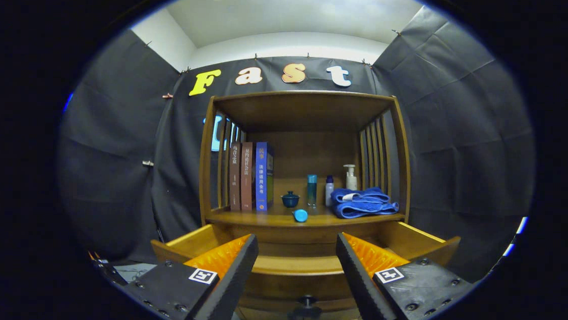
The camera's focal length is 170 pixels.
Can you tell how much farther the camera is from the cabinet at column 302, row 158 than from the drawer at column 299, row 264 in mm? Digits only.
413
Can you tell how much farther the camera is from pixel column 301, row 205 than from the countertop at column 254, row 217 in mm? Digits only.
204
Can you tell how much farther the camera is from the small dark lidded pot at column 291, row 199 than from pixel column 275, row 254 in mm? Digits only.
216
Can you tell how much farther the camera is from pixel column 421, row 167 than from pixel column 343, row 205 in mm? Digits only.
326
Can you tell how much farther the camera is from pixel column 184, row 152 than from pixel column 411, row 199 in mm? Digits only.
314
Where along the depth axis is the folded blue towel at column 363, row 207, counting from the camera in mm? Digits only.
381
